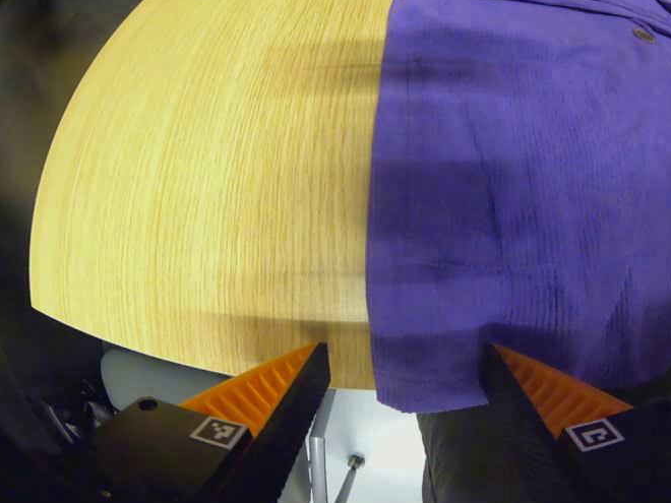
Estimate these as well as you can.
If I drew a straight line from the shirt @ x=567, y=155 to point x=176, y=347, how long would it be? No need to be exact.
around 282 millimeters
Report the depth value at the table @ x=211, y=155. No need to be exact.
around 196 millimeters
I need to know which of point x=628, y=304 and point x=172, y=184 is farther from the camera.
point x=172, y=184
Estimate depth: the shirt @ x=567, y=155. No need to be exact.
around 143 millimeters
Which is farther away in this picture, point x=437, y=102 or point x=176, y=347?
point x=176, y=347
Between point x=628, y=304 and the table @ x=211, y=155, what's the distance? No need to be exact.
around 279 millimeters
